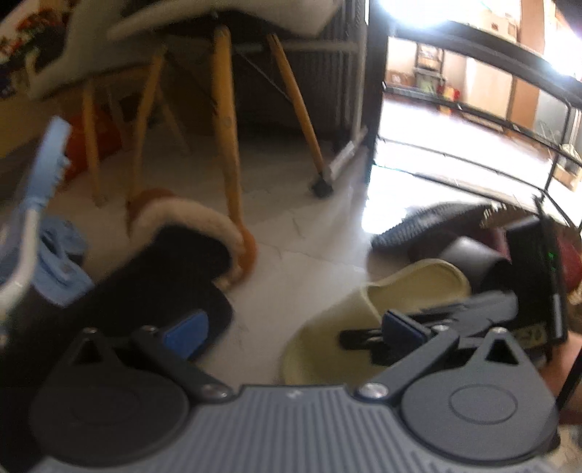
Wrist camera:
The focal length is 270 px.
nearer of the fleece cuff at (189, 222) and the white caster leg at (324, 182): the fleece cuff
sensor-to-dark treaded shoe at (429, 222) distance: 43.7 cm
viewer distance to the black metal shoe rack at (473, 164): 78.8 cm
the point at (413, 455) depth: 3.6 cm
